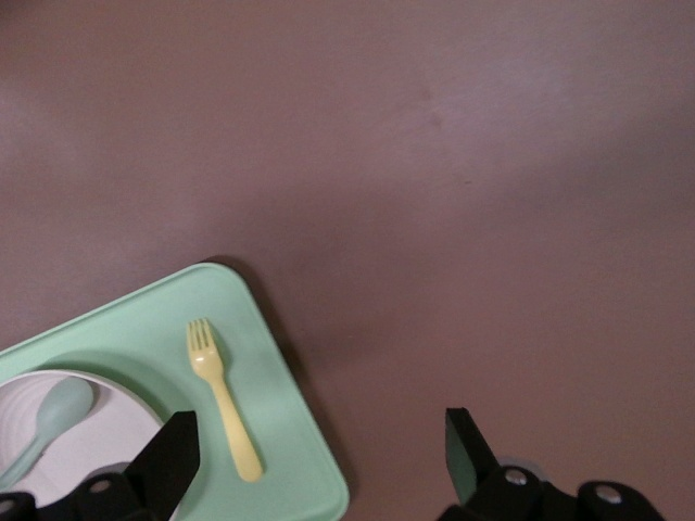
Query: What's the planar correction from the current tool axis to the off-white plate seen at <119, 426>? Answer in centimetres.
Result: The gripper should go 20 centimetres to the left and 11 centimetres down.
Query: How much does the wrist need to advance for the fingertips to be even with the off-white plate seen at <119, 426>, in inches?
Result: 8 inches along the approach axis.
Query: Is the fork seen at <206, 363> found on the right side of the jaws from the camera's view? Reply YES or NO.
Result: NO.
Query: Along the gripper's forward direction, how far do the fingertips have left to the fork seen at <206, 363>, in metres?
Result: 0.19 metres more.
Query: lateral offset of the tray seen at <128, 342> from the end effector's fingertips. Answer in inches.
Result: Looks like 7 inches to the left.
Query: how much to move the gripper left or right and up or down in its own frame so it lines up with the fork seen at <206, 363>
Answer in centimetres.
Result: The sideways and vertical offset from the gripper's axis to the fork seen at <206, 363> is 11 centimetres to the left and 5 centimetres down.
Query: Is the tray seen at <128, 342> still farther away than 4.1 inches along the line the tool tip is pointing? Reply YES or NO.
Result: YES.
